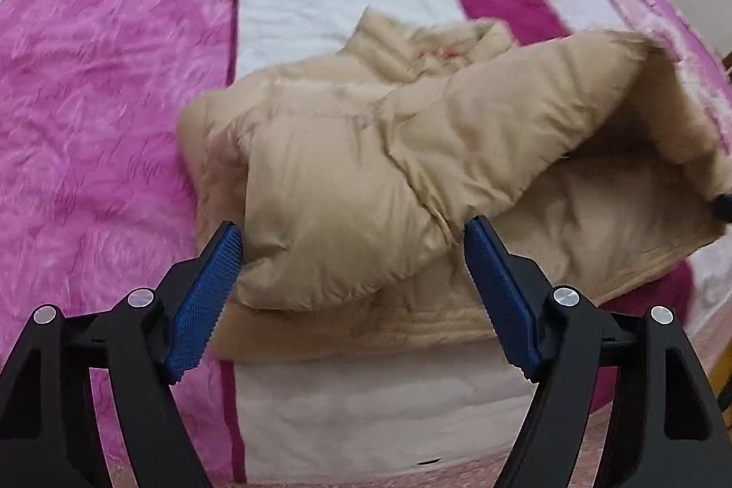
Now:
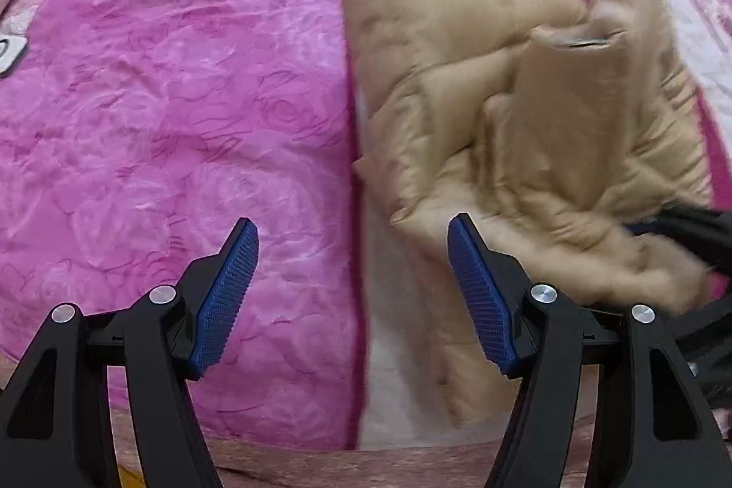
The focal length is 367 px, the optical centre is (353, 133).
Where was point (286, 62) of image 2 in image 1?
[168, 123]
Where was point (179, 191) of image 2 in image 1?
[76, 250]
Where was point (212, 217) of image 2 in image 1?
[103, 275]
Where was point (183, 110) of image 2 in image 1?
[80, 172]
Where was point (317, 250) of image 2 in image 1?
hidden
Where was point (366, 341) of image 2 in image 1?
[232, 391]
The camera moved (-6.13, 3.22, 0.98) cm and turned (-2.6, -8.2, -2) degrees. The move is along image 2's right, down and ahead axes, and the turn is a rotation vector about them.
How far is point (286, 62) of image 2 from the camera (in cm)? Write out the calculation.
Same point in image 1: (168, 123)
Lens distortion: too large to triangulate
Depth: about 30.2 cm
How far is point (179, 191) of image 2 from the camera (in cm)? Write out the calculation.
Same point in image 1: (76, 250)
Lens distortion: too large to triangulate
Depth: about 23.1 cm
